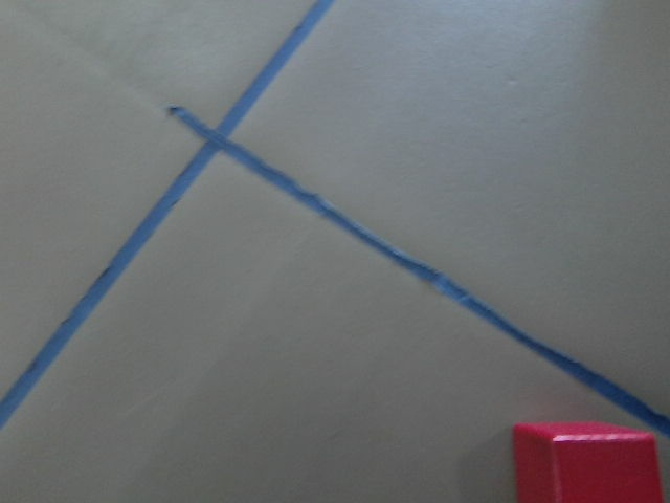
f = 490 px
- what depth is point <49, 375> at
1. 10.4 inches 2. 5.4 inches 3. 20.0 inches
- 1
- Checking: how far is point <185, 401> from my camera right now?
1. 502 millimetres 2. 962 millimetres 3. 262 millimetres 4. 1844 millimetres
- 3
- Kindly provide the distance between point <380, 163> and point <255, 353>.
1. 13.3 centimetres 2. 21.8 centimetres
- 1
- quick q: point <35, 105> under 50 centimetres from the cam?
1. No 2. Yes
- 2
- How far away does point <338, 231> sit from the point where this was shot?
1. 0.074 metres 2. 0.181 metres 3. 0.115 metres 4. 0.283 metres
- 4
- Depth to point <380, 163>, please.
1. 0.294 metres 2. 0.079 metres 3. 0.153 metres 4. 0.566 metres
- 1
